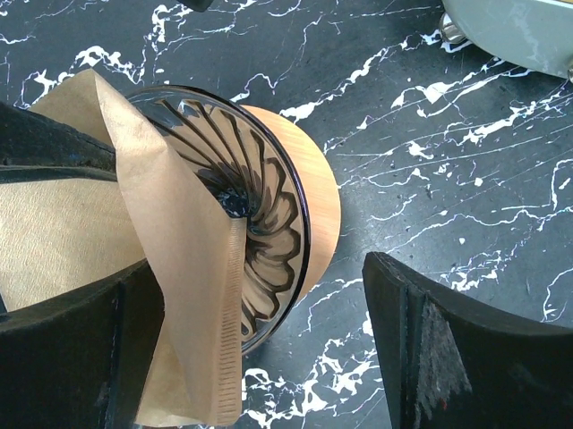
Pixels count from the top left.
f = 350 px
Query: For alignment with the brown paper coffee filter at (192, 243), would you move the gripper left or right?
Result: It's left for the brown paper coffee filter at (192, 243).
